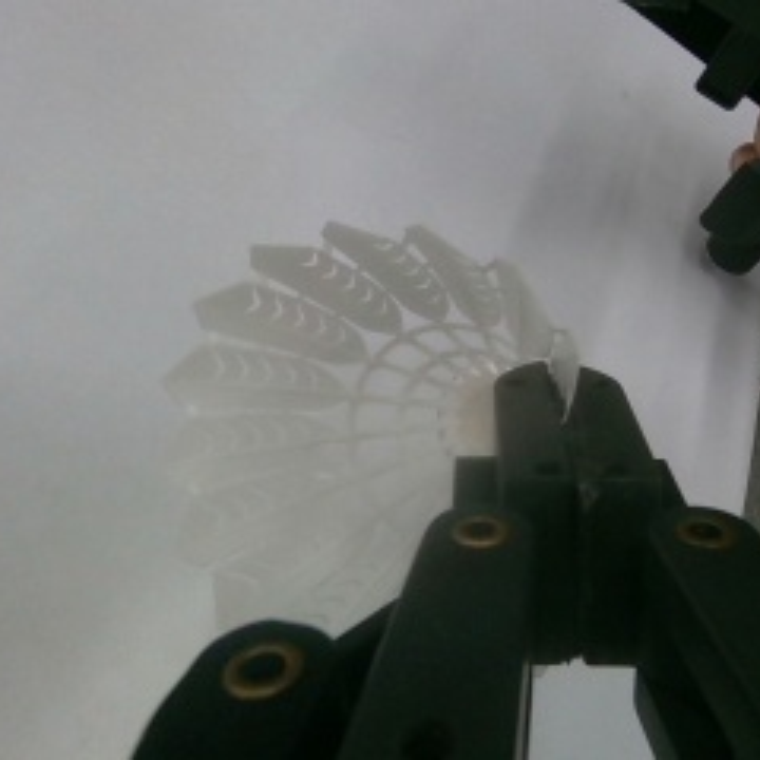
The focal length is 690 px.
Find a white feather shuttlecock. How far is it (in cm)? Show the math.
Pixel: (334, 387)
Edges: (198, 562), (462, 254)
Size in the image = √((462 - 198)² + (562 - 254)²) = 406 px
Actual size ≈ 9.9 cm
Distance = focal length × actual size / size in the image = 690 × 9.9 / 406 = 16.8 cm
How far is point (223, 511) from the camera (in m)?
0.166
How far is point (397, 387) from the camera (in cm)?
16.5
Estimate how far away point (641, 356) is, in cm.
26.7
